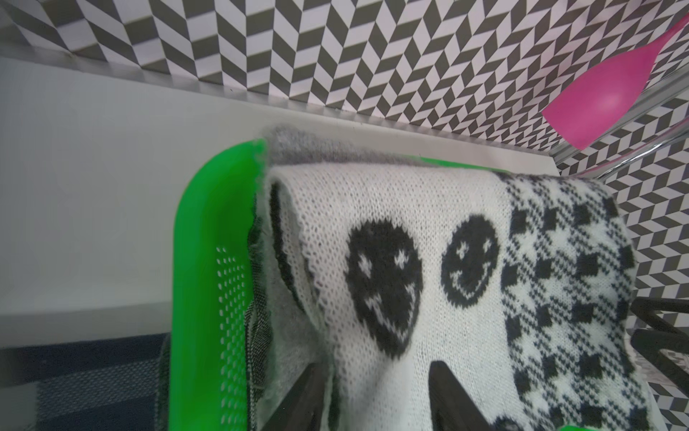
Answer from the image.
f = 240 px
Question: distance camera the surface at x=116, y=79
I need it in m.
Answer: 0.251

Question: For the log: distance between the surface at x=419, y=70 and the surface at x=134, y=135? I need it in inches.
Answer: 13.7

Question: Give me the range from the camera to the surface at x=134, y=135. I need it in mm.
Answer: 238

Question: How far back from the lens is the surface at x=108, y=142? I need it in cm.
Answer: 22.6

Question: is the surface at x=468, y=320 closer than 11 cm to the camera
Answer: Nope.

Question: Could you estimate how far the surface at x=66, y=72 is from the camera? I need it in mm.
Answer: 233

